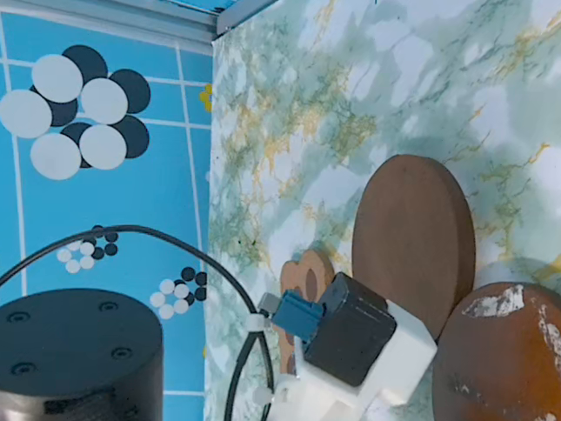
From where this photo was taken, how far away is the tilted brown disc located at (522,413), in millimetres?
231 millimetres.
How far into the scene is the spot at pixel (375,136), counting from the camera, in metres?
0.379 metres.
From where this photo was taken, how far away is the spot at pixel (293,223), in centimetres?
49.0 centimetres.
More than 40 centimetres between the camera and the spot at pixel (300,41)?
Yes.
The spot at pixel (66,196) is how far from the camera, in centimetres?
73.8 centimetres.
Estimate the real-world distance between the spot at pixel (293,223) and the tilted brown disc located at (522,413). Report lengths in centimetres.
28.3 centimetres.
